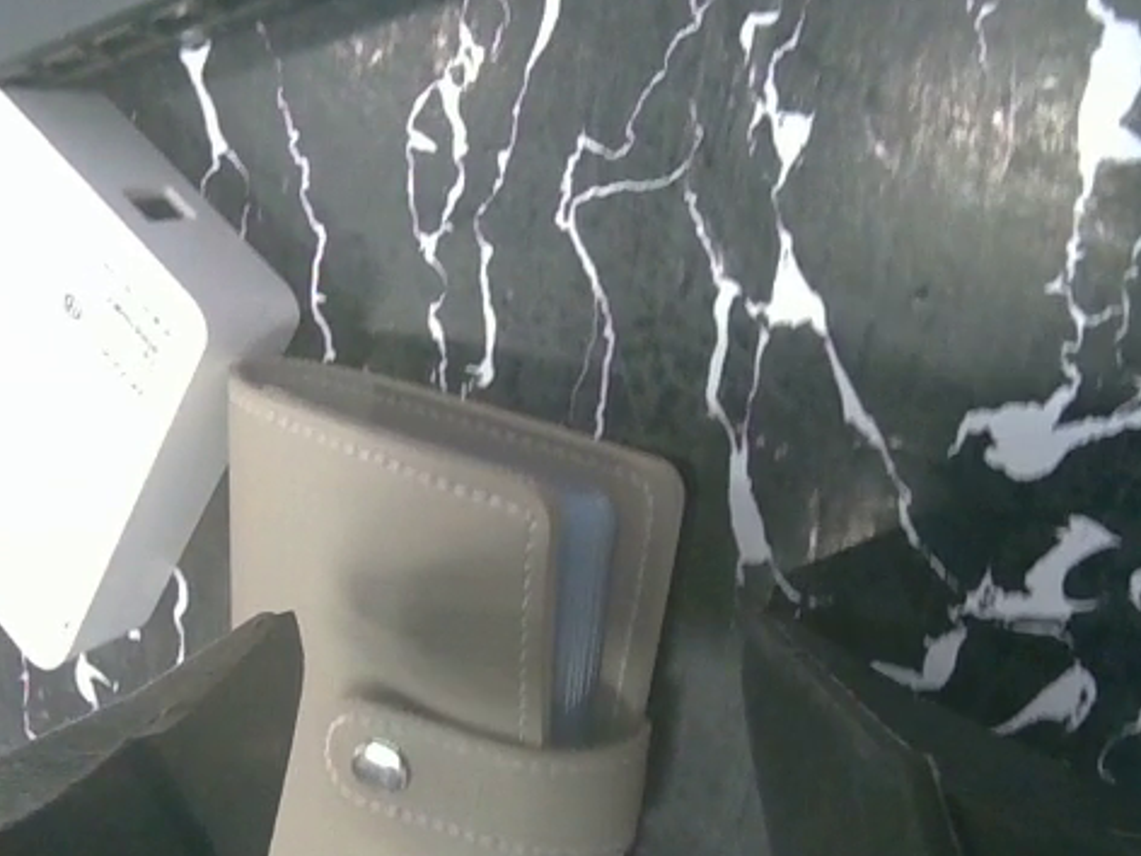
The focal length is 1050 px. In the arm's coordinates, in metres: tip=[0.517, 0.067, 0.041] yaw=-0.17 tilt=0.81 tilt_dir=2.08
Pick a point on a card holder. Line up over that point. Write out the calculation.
Card holder: at (465, 796)
Where the gripper would land: (520, 633)
Offset right in the picture ~ -0.008 m
Offset up in the picture ~ -0.028 m
Picture right, in the arm's axes = (cos(yaw), sin(yaw)) = (cos(-0.17), sin(-0.17)) = (0.986, -0.169)
Picture up, in the arm's axes = (-sin(yaw), cos(yaw)) = (0.169, 0.986)
Move = offset right * picture right + offset up * picture up = -0.008 * (0.986, -0.169) + (-0.028) * (0.169, 0.986) = (-0.013, -0.026) m
Target = tip + move = (0.517, 0.067) + (-0.013, -0.026) = (0.504, 0.041) m
Length of the move = sqrt((-0.013)**2 + (-0.026)**2) = 0.029 m
Lined up before the move (within 0.02 m)? 0.029 >= 0.02, so no
